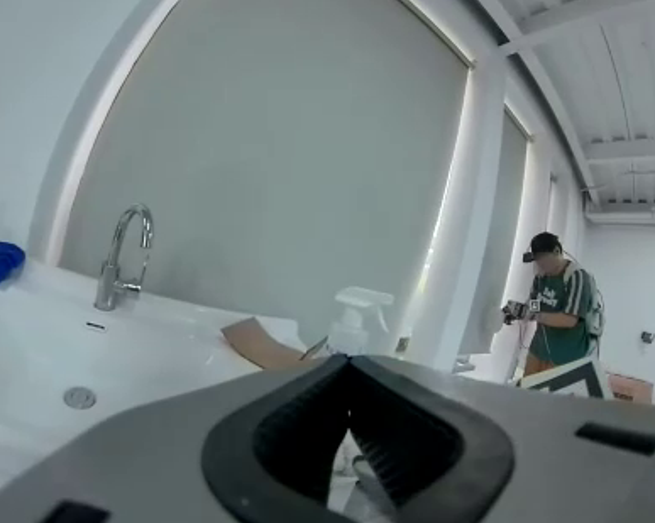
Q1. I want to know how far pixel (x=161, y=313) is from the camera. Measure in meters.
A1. Approx. 0.592 meters

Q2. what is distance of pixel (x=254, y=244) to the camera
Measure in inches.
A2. Approx. 35.7 inches

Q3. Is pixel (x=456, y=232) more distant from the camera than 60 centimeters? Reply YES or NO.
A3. YES

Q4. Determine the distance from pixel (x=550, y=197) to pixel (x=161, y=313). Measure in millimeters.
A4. Approx. 3537 millimeters

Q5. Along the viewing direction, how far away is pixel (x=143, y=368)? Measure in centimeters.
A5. Approx. 43.3 centimeters

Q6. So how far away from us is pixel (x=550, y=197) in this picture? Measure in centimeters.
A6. Approx. 226.0 centimeters

